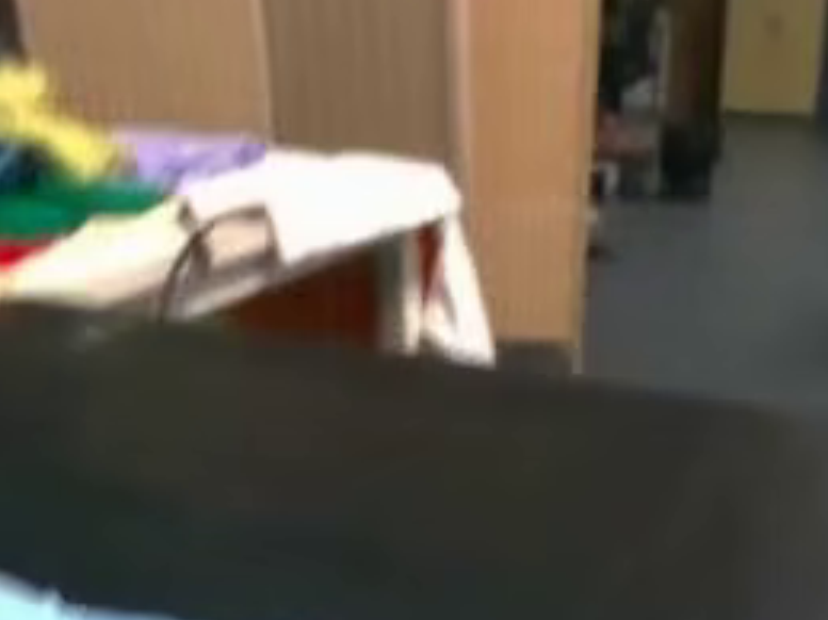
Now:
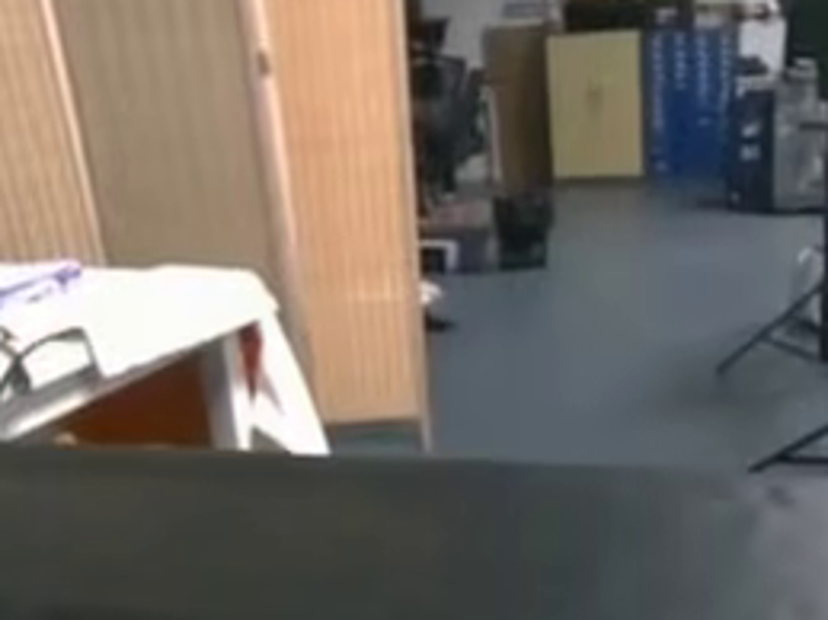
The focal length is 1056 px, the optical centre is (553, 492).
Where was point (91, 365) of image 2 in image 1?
[270, 250]
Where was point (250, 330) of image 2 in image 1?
[431, 229]
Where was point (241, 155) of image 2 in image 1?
[424, 50]
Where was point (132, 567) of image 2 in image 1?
[332, 479]
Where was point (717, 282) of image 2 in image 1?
out of view
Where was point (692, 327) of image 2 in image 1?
out of view
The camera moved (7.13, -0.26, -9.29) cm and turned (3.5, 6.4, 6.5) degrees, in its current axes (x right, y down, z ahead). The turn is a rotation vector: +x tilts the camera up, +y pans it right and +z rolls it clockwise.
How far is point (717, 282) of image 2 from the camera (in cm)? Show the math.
Match in image 1: out of view, so can't triangulate
Estimated depth ≈ 457.9 cm
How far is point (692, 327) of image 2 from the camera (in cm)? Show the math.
Match in image 1: out of view, so can't triangulate
Estimated depth ≈ 396.3 cm
